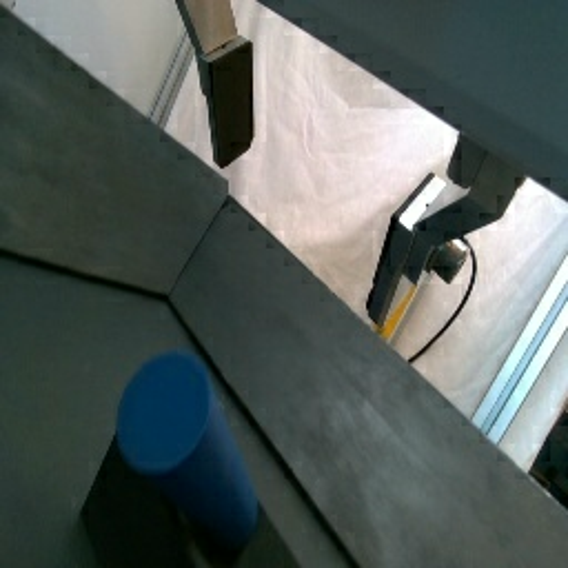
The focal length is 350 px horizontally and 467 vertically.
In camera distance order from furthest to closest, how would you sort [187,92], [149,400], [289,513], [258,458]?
[187,92], [258,458], [289,513], [149,400]

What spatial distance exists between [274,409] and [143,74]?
2.718 feet

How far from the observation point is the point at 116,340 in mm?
382

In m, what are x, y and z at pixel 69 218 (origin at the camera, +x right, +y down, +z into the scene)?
(-0.251, -0.062, 0.418)

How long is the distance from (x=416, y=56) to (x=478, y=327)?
0.530m

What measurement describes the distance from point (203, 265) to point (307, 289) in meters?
0.175

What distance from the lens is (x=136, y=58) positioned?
2.994 ft

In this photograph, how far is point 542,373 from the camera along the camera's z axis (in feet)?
1.507

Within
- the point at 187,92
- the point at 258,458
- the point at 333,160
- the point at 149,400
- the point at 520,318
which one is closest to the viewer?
the point at 149,400

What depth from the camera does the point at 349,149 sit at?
689 mm

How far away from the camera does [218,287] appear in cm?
54.8

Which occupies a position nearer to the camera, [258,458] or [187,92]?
[258,458]

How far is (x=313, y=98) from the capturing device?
76.4 cm

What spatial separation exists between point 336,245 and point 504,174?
56.0cm

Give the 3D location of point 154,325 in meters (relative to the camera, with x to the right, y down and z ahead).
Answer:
(-0.165, 0.039, 0.465)

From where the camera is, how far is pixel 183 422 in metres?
0.142

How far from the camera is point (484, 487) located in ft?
1.259

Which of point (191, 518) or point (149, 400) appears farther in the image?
point (191, 518)

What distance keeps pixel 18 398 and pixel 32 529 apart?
85mm

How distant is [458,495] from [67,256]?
493 mm

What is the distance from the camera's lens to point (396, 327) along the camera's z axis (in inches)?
21.80

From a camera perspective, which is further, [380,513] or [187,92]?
[187,92]

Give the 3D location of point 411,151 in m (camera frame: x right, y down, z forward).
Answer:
(0.238, -0.179, 0.612)
